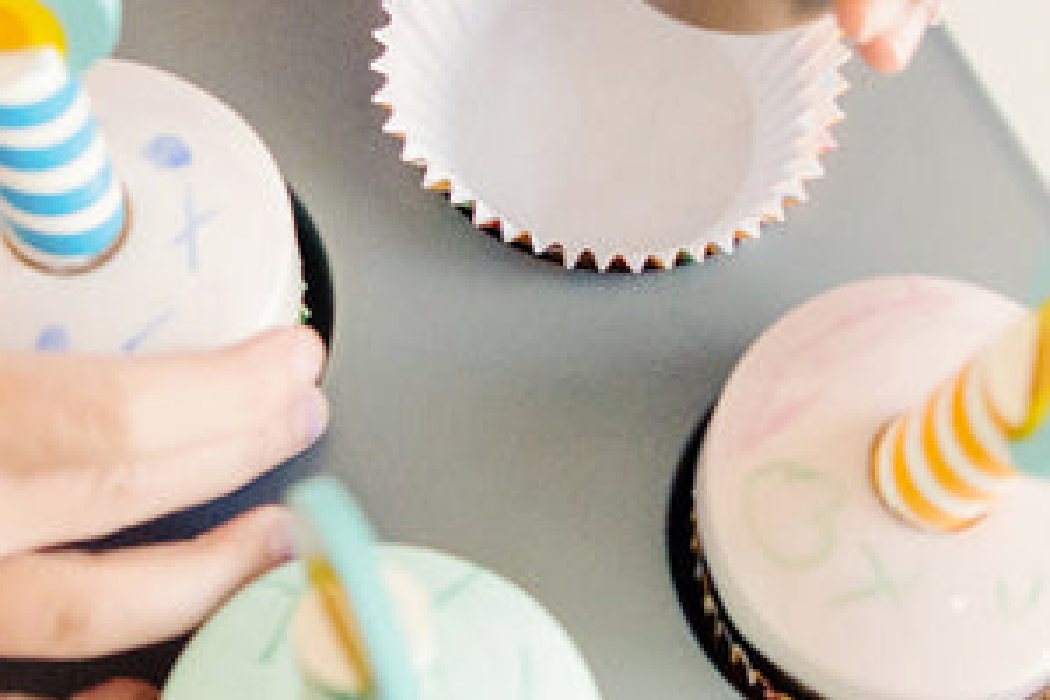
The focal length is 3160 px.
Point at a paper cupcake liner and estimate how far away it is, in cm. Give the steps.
Pixel: (593, 103)
Edges: (379, 26), (813, 180)
Span in the image = sqrt((813 - 379)^2 + (180 - 26)^2) = 461 px
True span ≈ 6.0 cm
Distance = focal length * true span / span in the image = 3160 * 6.0 / 461 = 41.1 cm
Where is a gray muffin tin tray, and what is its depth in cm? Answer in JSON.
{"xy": [579, 519], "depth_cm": 38.4}
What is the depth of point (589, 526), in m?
0.383
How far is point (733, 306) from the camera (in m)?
0.396
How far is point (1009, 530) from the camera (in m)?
0.353
